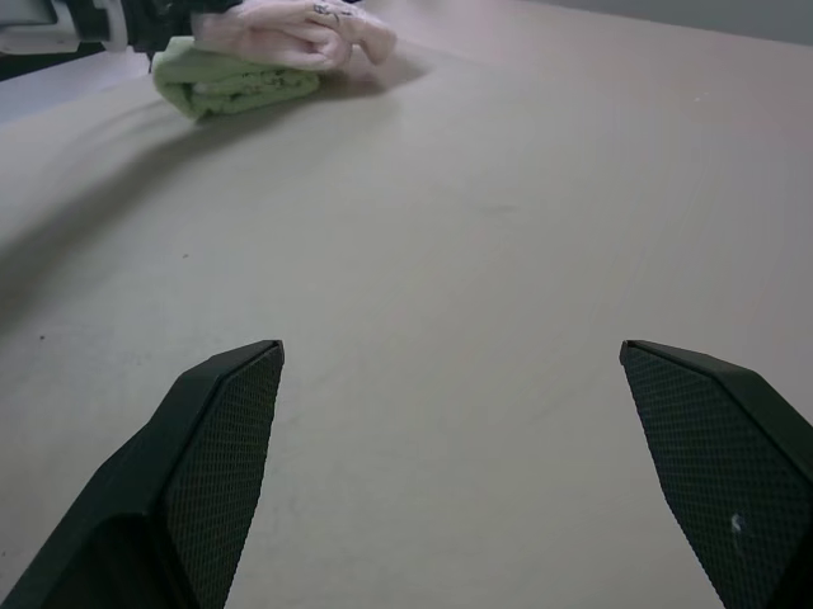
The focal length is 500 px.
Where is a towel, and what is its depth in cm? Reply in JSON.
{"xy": [306, 34], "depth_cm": 44.6}
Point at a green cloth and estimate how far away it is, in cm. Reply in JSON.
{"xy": [205, 83], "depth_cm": 43.5}
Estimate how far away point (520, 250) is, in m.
0.251
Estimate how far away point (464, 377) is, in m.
0.206
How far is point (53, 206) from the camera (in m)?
0.355
